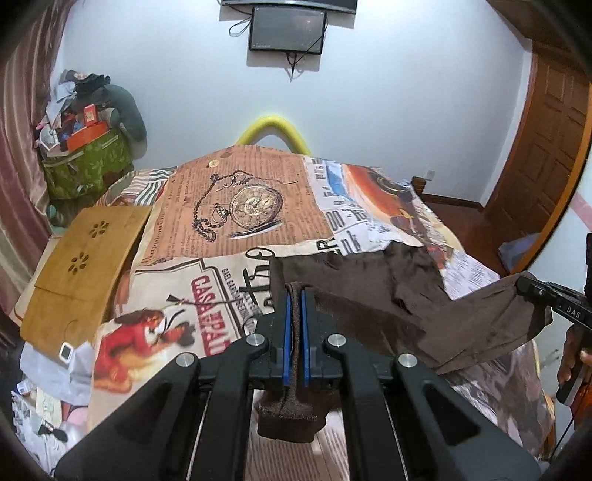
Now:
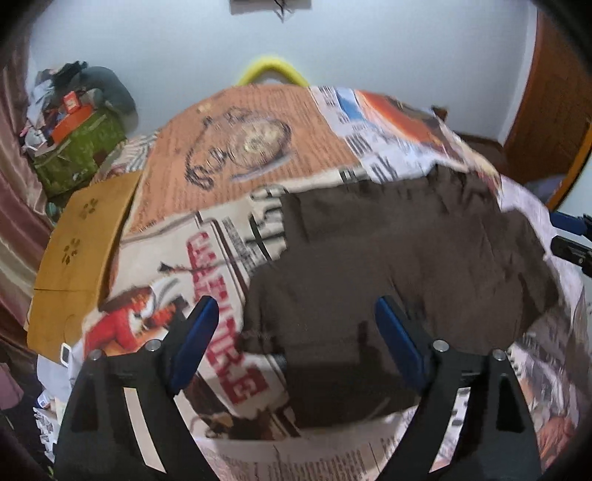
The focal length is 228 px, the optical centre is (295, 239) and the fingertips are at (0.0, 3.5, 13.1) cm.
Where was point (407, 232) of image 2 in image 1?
[357, 295]
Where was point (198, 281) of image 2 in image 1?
[201, 313]
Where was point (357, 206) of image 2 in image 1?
[324, 272]
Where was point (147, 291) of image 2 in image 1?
[160, 314]
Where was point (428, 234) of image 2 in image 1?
[369, 297]
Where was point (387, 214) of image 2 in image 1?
[345, 280]
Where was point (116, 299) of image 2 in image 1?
[129, 315]
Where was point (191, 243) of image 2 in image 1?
[195, 282]
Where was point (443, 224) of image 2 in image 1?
[383, 290]
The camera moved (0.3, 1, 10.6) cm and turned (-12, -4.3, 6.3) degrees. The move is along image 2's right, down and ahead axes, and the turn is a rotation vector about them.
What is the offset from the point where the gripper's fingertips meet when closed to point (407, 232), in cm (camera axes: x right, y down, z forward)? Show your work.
Same point in image 1: (357, 295)
Lens distortion: too large to triangulate
Estimated depth: about 21.2 cm
Right of the camera: about 11.3 cm
Down from the camera: about -0.7 cm
Offset = (right, down, depth) - fingertips = (11.3, -0.7, 21.2) - (0.0, 3.5, 13.1) = (11.3, -4.2, 8.1) cm
Between the fingers? no
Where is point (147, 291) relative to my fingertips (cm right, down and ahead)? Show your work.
Same point in image 1: (160, 314)
Lens distortion: large, but it has little effect on this depth
Without the rotation = (160, 314) rotated by (12, 4.3, -6.3) degrees = (194, 274)
Parallax in x = 194 - 147 = 47 px
Pixels from centre = 194 - 295 = -101 px
Depth = (focal length * move right - pixels from centre * move ahead) / parallax = (228 * 0.3 - (-101) * 10.6) / 47 = (68.4 - (-1070.6)) / 47 = 1139 / 47 = 24.2 cm
Right of the camera: about -19.1 cm
Down from the camera: about 6.7 cm
Offset = (right, down, depth) - fingertips = (-19.1, 6.7, 24.2) - (0.0, 3.5, 13.1) = (-19.1, 3.2, 11.1) cm
Between the fingers? no
